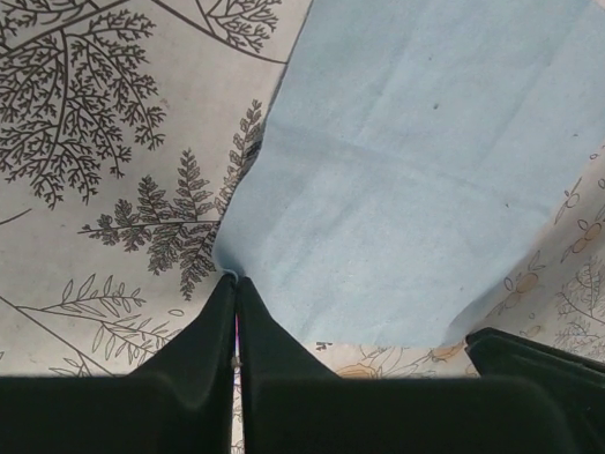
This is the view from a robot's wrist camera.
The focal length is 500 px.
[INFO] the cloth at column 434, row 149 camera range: 160 millimeters
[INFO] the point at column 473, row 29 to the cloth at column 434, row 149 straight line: 36 millimeters
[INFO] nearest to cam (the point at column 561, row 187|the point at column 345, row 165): the point at column 345, row 165
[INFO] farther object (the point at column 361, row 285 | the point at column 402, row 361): the point at column 402, row 361
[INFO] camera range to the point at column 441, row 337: 224 millimeters
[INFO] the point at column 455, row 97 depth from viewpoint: 153 millimeters
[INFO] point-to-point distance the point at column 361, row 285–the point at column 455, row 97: 69 millimeters
